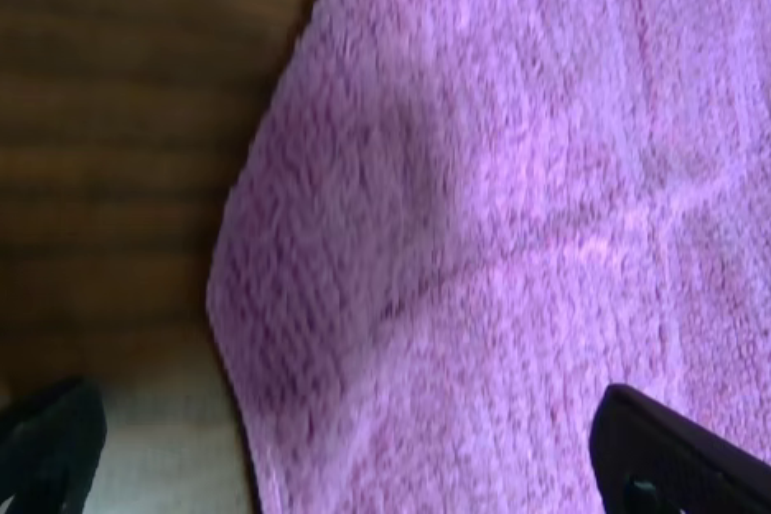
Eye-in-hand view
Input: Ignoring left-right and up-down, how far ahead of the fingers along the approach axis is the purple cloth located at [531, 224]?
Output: 7.1 cm
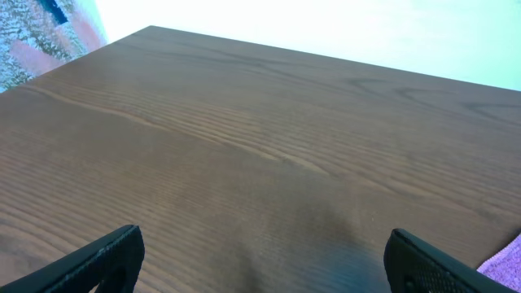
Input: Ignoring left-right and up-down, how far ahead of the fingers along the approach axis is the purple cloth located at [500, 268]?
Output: 9.3 cm
